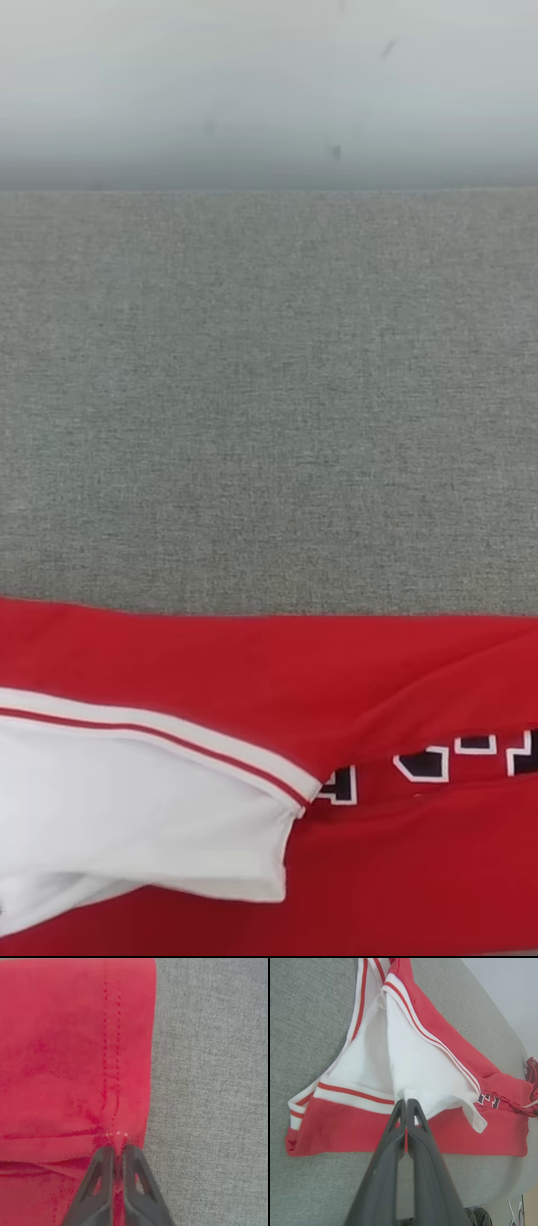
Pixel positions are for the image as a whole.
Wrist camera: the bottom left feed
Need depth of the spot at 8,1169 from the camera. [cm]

11.7 cm

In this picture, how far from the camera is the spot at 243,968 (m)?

0.156 m

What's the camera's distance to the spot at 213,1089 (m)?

0.143 m

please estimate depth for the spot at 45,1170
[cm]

11.7 cm

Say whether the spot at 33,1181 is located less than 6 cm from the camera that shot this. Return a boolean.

false

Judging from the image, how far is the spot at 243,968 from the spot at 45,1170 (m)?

0.129 m

